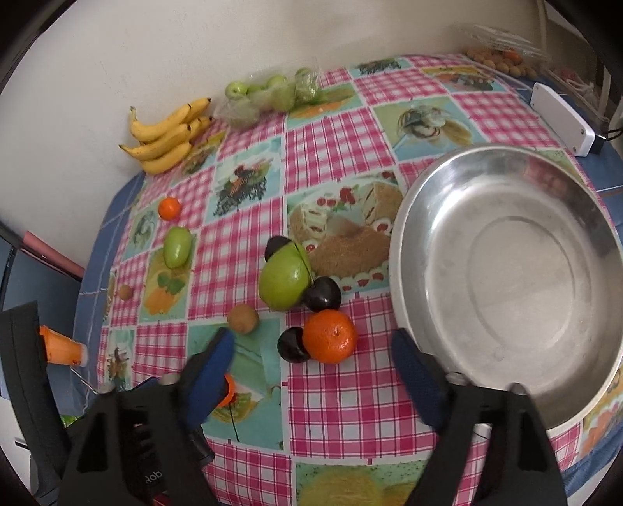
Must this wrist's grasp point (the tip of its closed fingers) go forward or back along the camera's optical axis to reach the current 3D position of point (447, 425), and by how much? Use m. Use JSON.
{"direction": "back", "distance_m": 0.080}

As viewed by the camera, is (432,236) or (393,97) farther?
(393,97)

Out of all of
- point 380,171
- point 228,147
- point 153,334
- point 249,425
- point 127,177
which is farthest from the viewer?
point 127,177

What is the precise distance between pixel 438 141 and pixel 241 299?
0.262m

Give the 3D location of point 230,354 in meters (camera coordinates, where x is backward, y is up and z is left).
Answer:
(-0.103, -0.041, 0.038)

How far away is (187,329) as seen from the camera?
0.758ft

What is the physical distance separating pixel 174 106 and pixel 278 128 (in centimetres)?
31.7

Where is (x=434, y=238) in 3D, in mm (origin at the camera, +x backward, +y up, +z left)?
(-168, 23, -97)

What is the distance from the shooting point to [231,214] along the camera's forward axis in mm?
272

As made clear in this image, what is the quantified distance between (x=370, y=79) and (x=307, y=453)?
49.4 cm

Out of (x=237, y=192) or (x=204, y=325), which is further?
(x=237, y=192)

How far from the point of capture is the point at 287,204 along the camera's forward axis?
241 mm

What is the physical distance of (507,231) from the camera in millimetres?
148

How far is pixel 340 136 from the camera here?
0.844ft

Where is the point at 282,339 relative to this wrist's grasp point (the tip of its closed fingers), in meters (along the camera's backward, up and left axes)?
(-0.038, -0.016, 0.022)

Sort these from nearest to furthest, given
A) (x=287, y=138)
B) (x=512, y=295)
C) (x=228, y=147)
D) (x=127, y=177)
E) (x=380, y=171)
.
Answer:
(x=512, y=295), (x=380, y=171), (x=287, y=138), (x=228, y=147), (x=127, y=177)

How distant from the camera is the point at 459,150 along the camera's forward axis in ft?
0.510

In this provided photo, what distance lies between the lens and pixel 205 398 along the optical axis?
0.077 metres

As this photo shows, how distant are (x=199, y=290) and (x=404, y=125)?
11.93 inches

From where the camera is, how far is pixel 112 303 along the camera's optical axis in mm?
330

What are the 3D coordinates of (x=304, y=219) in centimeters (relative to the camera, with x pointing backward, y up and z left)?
(-22.7, 4.6, 0.6)

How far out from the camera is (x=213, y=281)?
24.3 cm

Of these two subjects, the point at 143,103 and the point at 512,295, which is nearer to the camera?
the point at 512,295

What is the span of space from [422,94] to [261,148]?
243mm

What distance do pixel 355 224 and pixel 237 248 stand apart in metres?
0.125

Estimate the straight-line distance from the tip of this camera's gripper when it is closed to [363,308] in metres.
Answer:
0.061

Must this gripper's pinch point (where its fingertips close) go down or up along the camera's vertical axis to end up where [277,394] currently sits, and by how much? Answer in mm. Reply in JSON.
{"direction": "down", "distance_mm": 65}
